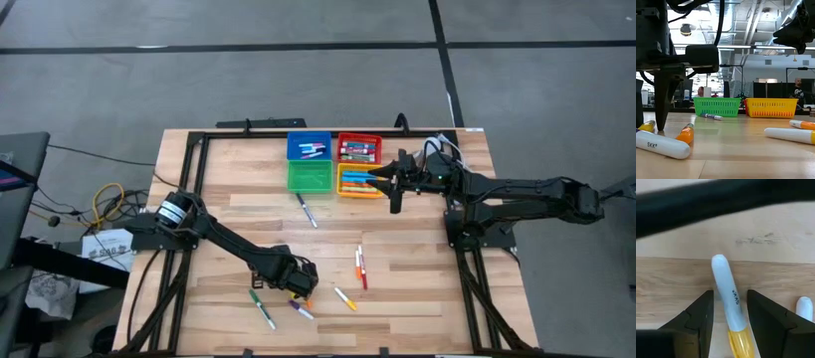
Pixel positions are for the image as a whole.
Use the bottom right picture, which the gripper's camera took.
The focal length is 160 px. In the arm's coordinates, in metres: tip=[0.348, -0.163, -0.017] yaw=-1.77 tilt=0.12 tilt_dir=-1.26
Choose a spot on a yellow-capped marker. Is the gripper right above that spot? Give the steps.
Yellow-capped marker: pixel (728, 298)
Spot straight below the gripper: (731, 298)
Offset right in the image ≈ -0.005 m
Offset up in the image ≈ 0.005 m
Image right, in the arm's axes = (cos(yaw), sin(yaw)) = (cos(-1.77), sin(-1.77)) = (-0.198, -0.980)
Image up, in the arm's axes = (-sin(yaw), cos(yaw)) = (0.980, -0.198)
Move = offset right × image right + offset up × image up = -0.005 × (-0.198, -0.980) + 0.005 × (0.980, -0.198) = (0.006, 0.004) m
Target = tip + move = (0.348, -0.163) + (0.006, 0.004) = (0.354, -0.159) m
Distance to move = √(0.006² + 0.004²) = 0.007 m
Lined up (within 0.02 m)? 0.007 < 0.02, so yes
